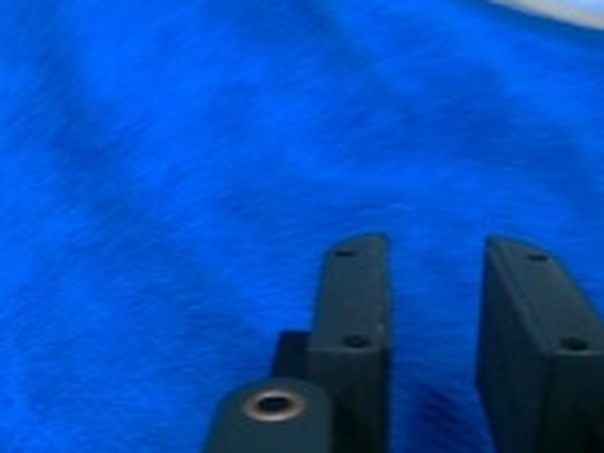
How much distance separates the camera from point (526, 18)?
0.180 m

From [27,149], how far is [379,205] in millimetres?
81

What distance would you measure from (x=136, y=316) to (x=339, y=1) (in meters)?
0.098

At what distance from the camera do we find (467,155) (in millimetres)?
155

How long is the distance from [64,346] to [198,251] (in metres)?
0.031

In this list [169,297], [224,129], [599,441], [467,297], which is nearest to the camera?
[599,441]

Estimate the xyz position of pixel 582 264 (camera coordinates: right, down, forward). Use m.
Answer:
(0.055, 0.007, 0.135)

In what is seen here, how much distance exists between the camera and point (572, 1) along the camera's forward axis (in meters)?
0.172

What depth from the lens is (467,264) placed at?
12.8cm

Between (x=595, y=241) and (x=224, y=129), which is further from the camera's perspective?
(x=224, y=129)

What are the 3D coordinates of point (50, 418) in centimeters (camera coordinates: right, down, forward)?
(-4.4, 3.4, 12.8)

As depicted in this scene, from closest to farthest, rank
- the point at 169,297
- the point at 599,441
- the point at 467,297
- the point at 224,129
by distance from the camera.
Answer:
the point at 599,441 < the point at 467,297 < the point at 169,297 < the point at 224,129

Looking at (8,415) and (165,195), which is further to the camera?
(165,195)

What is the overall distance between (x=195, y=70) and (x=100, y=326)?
0.071 m

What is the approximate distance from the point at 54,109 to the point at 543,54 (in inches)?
4.62

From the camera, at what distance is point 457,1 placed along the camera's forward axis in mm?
186

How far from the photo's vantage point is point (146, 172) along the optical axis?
0.528 ft

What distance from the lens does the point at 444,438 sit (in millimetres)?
98

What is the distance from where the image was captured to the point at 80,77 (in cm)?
18.2

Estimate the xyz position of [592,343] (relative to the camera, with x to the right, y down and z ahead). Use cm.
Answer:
(3.1, 1.2, 7.2)

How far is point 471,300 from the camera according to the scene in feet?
0.394

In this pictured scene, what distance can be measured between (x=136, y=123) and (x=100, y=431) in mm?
74

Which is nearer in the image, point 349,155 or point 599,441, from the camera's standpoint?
point 599,441
